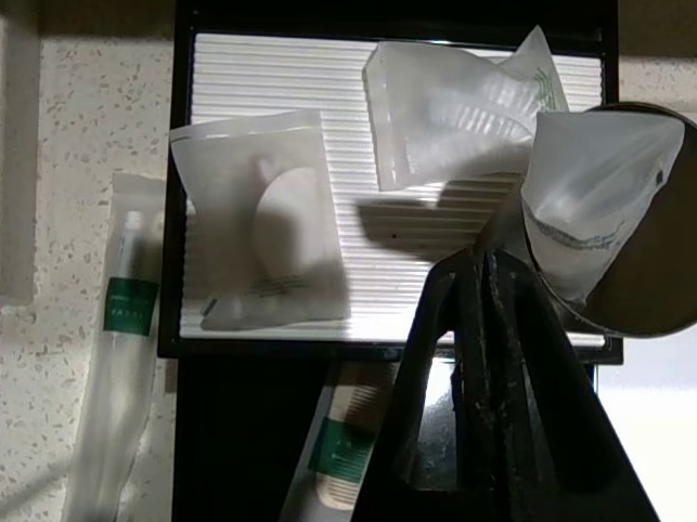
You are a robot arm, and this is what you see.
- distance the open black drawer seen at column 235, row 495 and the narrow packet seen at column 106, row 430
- 7.4 centimeters
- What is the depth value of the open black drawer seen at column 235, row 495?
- 36.6 centimeters
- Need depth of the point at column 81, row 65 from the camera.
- 41.6 centimeters
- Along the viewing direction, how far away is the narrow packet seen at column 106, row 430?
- 37.0 centimeters
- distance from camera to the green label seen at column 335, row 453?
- 36.3 centimeters
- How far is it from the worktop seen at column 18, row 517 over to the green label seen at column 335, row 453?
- 16.9 centimeters
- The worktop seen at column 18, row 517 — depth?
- 37.6 centimeters
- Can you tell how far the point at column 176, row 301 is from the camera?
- 32.9 centimeters
